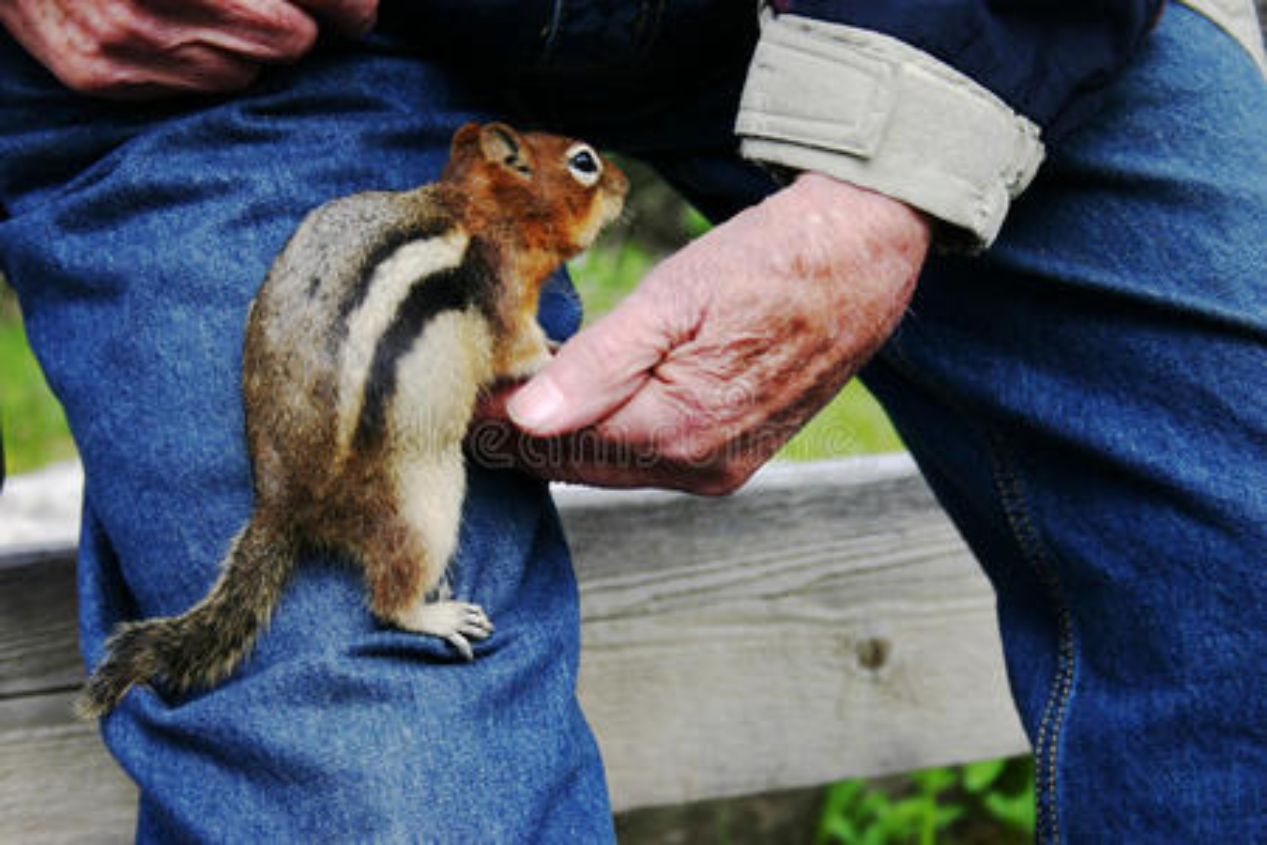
Input: camera to the chipmunk at [381, 390] distance pls
Answer in millimetres. Return JSON.
Output: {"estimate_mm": 573}
Input: Please report the distance between the lens and the spot at [449, 325]. Answer in millimetres. Return JSON.
Output: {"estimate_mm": 604}
Input: From this vantage point, how far off is the spot at [668, 336] (millimetres)? Return JSON.
Output: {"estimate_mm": 587}
Input: how far away is the spot at [451, 283] from the camera in this shot
Answer in millimetres. Return JSON.
Output: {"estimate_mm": 613}
Input: depth of the spot at [1102, 683]
Answer in millimetres. Return JSON.
Output: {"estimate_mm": 661}
Input: Let me check the distance from the spot at [1102, 683] to the chipmunk at [381, 390]. Answer in millimetres. Return JSON.
Output: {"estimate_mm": 269}
